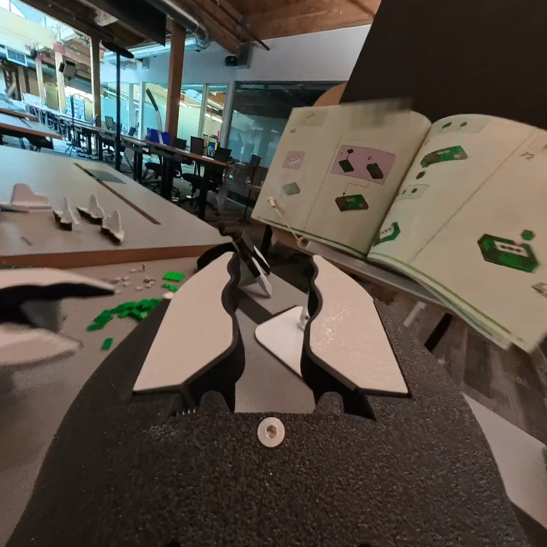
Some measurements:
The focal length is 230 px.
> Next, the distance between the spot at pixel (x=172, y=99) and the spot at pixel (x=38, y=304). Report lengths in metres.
5.51 m
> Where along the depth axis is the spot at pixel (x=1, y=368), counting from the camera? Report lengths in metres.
0.13 m
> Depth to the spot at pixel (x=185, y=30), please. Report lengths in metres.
3.99 m
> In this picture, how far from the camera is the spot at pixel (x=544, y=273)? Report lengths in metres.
0.22 m
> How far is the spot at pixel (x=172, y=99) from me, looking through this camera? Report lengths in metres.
4.28 m
